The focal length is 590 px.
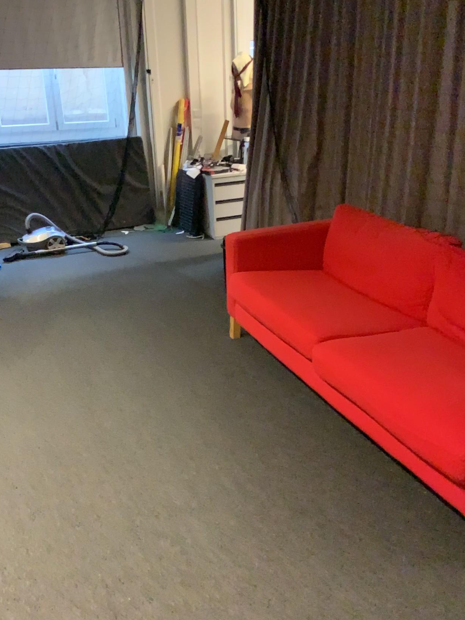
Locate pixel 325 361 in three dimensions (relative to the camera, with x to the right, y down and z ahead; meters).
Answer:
(0.38, 0.21, 2.43)

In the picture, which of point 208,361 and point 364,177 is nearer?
point 208,361

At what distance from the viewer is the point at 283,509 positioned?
2.15 m

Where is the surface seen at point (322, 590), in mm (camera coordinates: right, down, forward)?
(275, 857, 1813)

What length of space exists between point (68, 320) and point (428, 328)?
2268mm

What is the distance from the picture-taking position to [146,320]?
3805 mm

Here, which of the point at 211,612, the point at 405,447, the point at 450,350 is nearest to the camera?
the point at 211,612

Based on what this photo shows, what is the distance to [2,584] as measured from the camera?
187 cm

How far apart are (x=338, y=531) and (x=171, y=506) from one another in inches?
24.0

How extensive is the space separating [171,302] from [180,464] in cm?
179

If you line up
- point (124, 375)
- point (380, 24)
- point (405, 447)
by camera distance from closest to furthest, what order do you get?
1. point (405, 447)
2. point (124, 375)
3. point (380, 24)

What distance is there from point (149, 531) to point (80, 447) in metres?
0.62

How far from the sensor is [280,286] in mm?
3124

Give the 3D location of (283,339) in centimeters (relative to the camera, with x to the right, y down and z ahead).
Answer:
(25, 14, 285)

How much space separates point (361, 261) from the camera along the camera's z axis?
123 inches

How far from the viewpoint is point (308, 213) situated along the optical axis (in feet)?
14.1

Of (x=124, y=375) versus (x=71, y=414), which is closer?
(x=71, y=414)

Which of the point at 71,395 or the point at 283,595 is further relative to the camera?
the point at 71,395

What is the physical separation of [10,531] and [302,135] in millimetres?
3135

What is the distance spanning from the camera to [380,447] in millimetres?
2301

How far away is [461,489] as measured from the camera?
6.17 ft

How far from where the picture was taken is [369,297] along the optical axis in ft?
10.0

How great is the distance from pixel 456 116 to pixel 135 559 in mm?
2594
